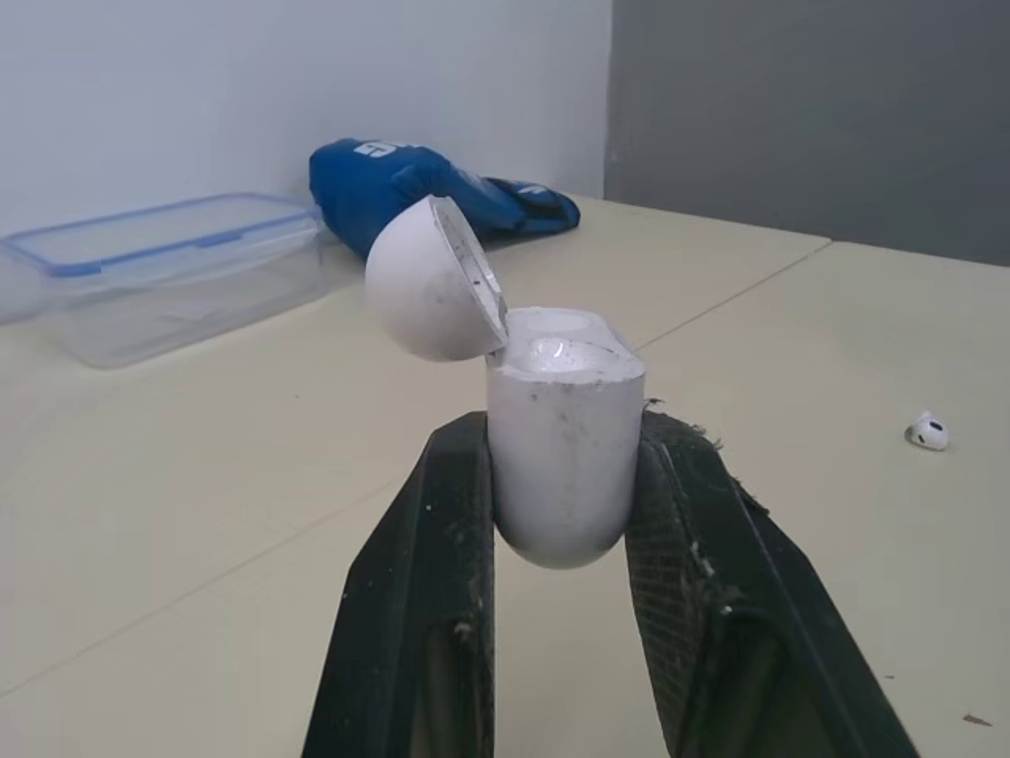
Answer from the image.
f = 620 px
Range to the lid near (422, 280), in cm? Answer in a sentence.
Looking through the camera, the lid near (422, 280) is about 7.1cm away.

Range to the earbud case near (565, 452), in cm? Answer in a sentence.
Looking through the camera, the earbud case near (565, 452) is about 7.4cm away.

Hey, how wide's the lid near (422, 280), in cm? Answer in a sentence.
The width of the lid near (422, 280) is 1.5cm.

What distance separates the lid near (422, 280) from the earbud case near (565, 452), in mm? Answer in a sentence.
Between the lid near (422, 280) and the earbud case near (565, 452), the distance is 26mm.

